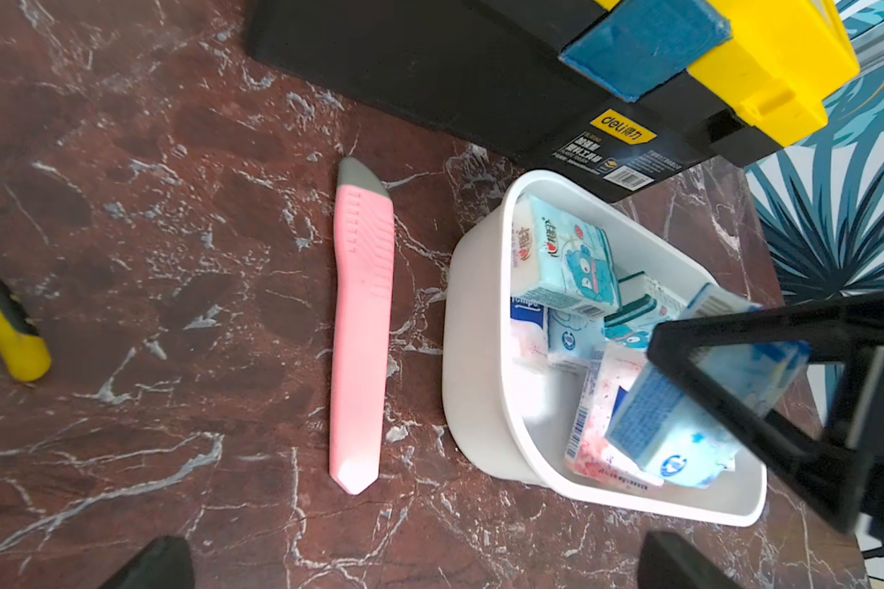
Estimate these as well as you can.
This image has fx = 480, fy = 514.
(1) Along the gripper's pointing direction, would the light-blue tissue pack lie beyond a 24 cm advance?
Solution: no
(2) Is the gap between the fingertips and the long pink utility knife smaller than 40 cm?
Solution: yes
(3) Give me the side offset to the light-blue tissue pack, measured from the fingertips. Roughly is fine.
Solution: right 12 cm
